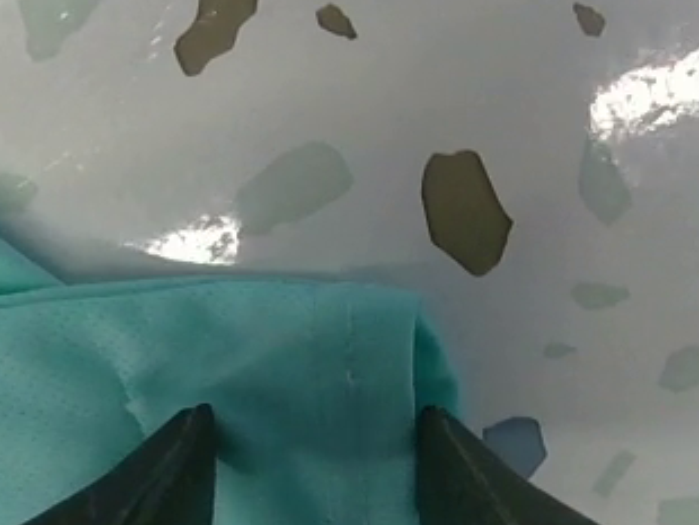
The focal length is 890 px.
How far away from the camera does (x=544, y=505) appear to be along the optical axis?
0.099 meters

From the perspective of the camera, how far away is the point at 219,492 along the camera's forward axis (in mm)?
149

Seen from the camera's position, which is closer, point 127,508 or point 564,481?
point 127,508

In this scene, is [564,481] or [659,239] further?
[564,481]

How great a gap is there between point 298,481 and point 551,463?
1.74 inches

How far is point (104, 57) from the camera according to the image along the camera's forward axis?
0.433ft

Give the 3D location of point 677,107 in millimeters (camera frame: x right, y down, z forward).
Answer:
(46, -22, 127)

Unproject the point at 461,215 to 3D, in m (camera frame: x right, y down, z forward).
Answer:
(0.017, -0.007, 0.137)

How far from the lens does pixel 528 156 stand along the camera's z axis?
0.432 feet

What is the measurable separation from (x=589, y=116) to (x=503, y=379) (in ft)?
0.149

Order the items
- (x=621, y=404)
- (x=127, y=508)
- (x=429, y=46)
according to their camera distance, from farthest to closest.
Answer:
(x=621, y=404) → (x=429, y=46) → (x=127, y=508)

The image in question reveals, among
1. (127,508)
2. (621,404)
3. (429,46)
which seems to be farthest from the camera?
(621,404)

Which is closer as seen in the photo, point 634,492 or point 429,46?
point 429,46

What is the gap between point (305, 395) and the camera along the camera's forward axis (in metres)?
0.144

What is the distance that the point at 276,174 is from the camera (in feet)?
0.449

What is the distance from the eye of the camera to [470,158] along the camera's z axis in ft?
0.436

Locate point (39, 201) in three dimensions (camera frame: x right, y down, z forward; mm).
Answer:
(-50, -10, 143)

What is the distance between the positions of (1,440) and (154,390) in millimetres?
29

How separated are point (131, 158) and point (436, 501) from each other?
0.069 m

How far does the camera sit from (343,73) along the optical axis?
13.0 centimetres

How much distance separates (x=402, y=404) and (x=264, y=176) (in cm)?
4.3

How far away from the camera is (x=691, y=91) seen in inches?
4.95

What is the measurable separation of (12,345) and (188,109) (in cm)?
4.9
